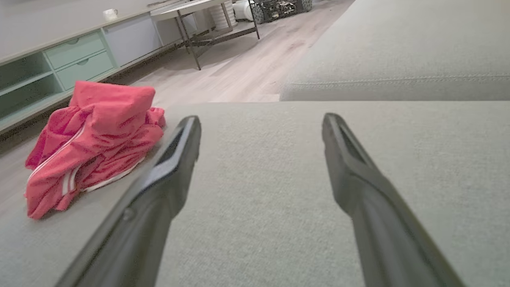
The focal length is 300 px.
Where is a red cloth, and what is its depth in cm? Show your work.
Location: (100, 135)
Edges: (29, 216), (138, 87)
Size in the image = sqrt((138 - 29)^2 + (216 - 87)^2) = 169 px
Real size: about 21.1 cm
Depth = focal length * real size / size in the image = 300 * 21.1 / 169 = 37.5 cm
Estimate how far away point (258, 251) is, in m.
0.240
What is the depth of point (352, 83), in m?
0.597
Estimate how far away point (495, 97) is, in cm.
47.9
